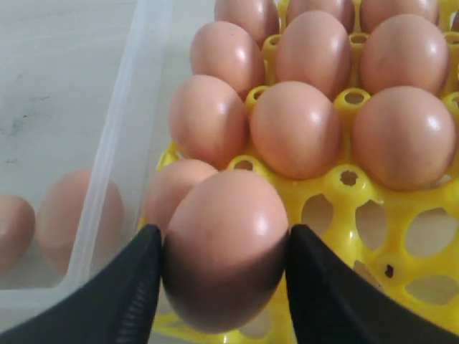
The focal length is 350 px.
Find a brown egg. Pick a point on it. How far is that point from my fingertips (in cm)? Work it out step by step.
Where the fingertips would meet: at (226, 251), depth ≈ 12.0 cm
Brown egg: at (225, 246), depth ≈ 10.2 cm
Ahead = object depth − fingertip depth = 10.2 − 12.0 = -1.8 cm
Right of the fingertips ≈ 0.0 cm
Down from the fingertips ≈ -0.6 cm
Total distance = √(ahead² + right² + down²) = √((-1.8)² + 0.0² + (-0.6)²) = 1.9 cm
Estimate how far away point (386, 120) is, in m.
0.147
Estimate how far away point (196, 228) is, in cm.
10.5
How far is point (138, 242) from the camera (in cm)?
10.1
